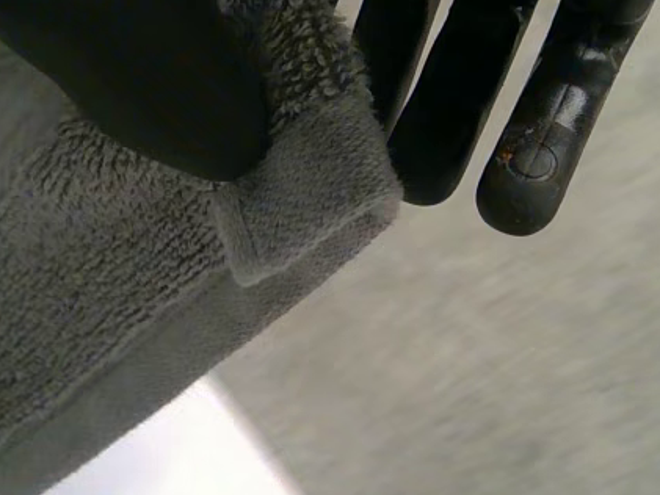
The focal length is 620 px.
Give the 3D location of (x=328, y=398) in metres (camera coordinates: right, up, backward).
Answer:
(-0.002, -0.180, -0.750)

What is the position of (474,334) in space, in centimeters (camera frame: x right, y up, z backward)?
(16.1, -9.7, -69.8)

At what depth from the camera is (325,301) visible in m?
0.729

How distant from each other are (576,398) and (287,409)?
0.333 m

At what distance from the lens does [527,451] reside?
2.327 feet

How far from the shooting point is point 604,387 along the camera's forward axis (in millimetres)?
676

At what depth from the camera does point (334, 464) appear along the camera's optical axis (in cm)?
76.5

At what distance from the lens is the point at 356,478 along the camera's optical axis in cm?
76.2

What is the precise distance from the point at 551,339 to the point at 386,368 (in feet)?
0.613

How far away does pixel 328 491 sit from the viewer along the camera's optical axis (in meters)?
0.773

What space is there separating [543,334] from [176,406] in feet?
1.355

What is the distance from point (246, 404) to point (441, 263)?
0.982ft

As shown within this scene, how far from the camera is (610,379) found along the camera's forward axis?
0.673 m

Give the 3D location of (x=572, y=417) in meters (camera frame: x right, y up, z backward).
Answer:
(0.268, -0.187, -0.690)

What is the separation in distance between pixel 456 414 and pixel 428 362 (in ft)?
0.224

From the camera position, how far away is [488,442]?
71.8 centimetres

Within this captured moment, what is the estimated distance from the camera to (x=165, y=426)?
2.175ft
